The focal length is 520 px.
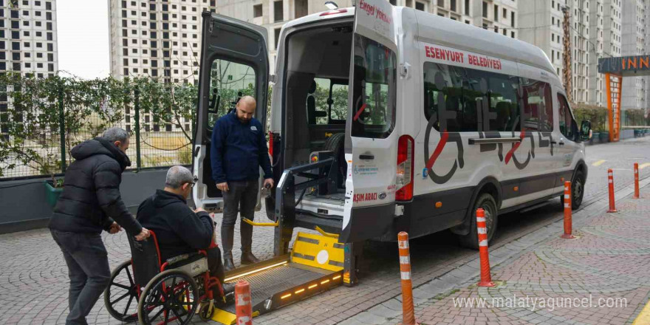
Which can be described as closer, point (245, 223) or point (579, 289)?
point (579, 289)

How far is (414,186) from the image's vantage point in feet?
17.9

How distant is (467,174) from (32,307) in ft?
15.8

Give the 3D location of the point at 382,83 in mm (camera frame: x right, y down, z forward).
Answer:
(576, -800, 5270)

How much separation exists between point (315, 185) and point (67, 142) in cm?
529

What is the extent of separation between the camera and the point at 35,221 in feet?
27.9

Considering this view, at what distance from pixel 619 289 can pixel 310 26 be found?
13.9 ft

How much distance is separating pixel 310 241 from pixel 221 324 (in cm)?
169

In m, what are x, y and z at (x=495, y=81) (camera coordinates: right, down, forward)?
(2.23, -1.05, 6.82)

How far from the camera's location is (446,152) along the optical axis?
5879mm

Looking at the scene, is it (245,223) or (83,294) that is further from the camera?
(245,223)

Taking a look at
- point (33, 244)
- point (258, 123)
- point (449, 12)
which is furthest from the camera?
point (449, 12)

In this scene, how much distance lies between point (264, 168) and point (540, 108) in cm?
446

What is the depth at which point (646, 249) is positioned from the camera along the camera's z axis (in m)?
6.68

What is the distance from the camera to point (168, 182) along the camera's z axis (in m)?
4.27

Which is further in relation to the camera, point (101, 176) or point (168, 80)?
point (168, 80)

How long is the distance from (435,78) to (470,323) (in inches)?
105

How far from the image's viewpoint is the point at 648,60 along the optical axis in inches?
1309

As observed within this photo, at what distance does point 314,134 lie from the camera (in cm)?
707

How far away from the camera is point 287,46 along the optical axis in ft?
21.0

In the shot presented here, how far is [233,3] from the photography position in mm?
56625

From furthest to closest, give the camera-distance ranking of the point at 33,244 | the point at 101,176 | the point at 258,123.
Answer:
1. the point at 33,244
2. the point at 258,123
3. the point at 101,176

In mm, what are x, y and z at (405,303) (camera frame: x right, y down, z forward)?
(658, 1145, 4258)
